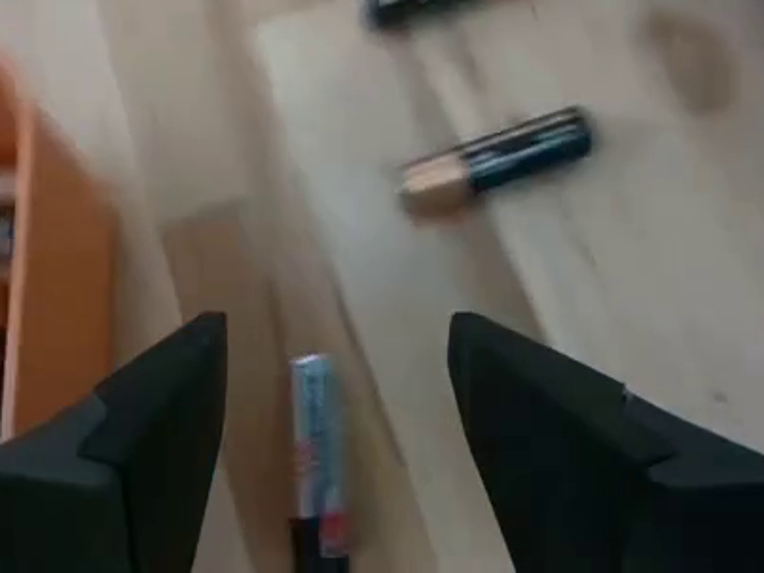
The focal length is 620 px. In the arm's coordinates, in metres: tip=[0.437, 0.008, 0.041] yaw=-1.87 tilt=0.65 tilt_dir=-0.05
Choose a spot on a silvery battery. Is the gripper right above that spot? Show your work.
Silvery battery: at (315, 384)
Spot straight below the gripper: (370, 364)
Offset right in the image: about -0.013 m
Offset up in the image: about -0.005 m
Image right, in the arm's axes = (cos(yaw), sin(yaw)) = (cos(-1.87), sin(-1.87)) = (-0.295, -0.956)
Image up, in the arm's axes = (-sin(yaw), cos(yaw)) = (0.956, -0.295)
Move = offset right * image right + offset up * image up = -0.013 * (-0.295, -0.956) + (-0.005) * (0.956, -0.295) = (-0.001, 0.014) m
Goal = tip + move = (0.437, 0.008) + (-0.001, 0.014) = (0.436, 0.022) m
Length of the move = sqrt((-0.001)^2 + 0.014^2) = 0.014 m
Lined up (within 0.02 m)? 0.014 < 0.02, so yes
